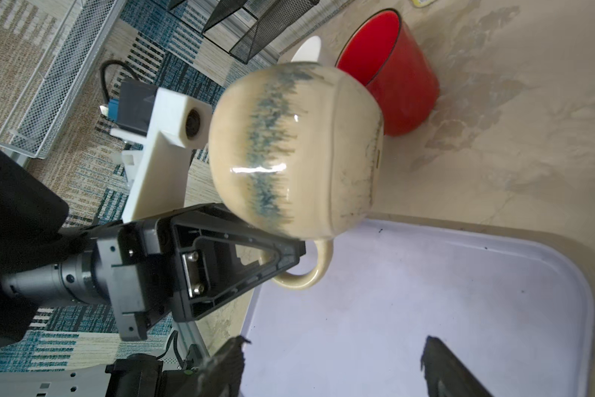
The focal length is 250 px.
Looking at the red mug @ <398, 92> and the handle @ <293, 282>, the one lying closer to the gripper's fingertips is the handle.
Carrying the cream mug @ <296, 124> to the red mug @ <398, 92> means a horizontal move to the right in the frame.
Considering only the image's vertical axis, the way the cream mug @ <296, 124> lies from the handle is up.
the depth move for the handle to reach the cream mug @ <296, 124>, relative to the camera, is closer
